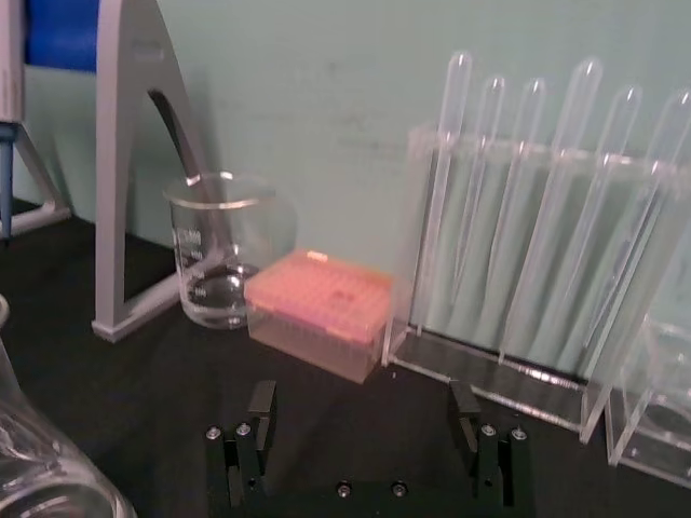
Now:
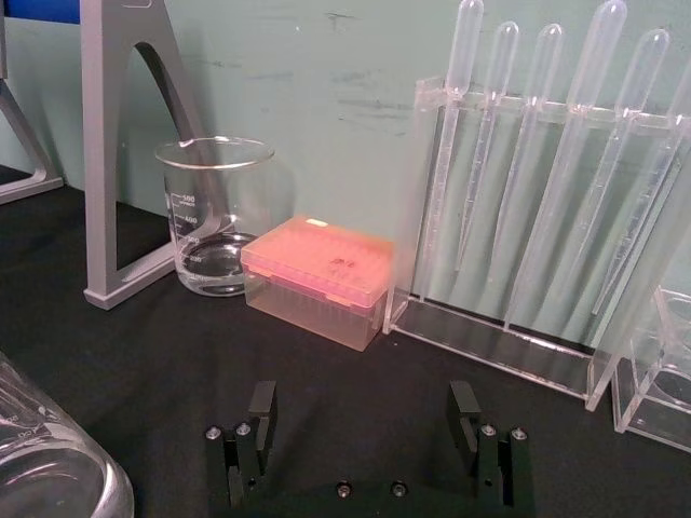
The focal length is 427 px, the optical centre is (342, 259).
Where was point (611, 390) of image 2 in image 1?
[605, 420]
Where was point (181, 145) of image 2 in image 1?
[188, 182]
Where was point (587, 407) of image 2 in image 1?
[581, 439]
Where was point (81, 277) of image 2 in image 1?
[89, 310]
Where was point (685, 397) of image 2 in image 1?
[675, 429]
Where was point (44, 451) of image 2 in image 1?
[57, 486]
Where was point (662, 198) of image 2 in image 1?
[644, 236]
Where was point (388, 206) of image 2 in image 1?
[385, 241]
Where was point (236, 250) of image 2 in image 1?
[240, 283]
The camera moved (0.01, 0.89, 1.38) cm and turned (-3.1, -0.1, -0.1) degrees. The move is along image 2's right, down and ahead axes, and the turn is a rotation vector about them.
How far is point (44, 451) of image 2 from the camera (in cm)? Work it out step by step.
Same point in image 1: (57, 486)
Lens distortion: small
With the camera's turn undone = (57, 486) rotated by (3.1, 0.1, 0.1) degrees = (65, 456)
Parallax in x = 65 − 44 = 21 px
Pixels from centre = 65 − 342 = -277 px
Depth = (focal length × move right − pixels from centre × move ahead) / parallax = (427 × 0.01 − (-277) × 1.38) / 21 = (4.27 − (-382.26)) / 21 = 386.53 / 21 = 18.4 cm
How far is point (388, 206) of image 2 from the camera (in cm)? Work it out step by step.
Same point in image 1: (385, 241)
Lens distortion: small
With the camera's turn undone = (385, 241) rotated by (3.1, 0.1, 0.1) degrees = (386, 218)
Parallax in y = 218 − 206 = 12 px
Pixels from centre = 218 − 259 = -41 px
Depth = (focal length × move down − pixels from centre × move ahead) / parallax = (427 × 0.89 − (-41) × 1.38) / 12 = (380.03 − (-56.58)) / 12 = 436.61 / 12 = 36.4 cm
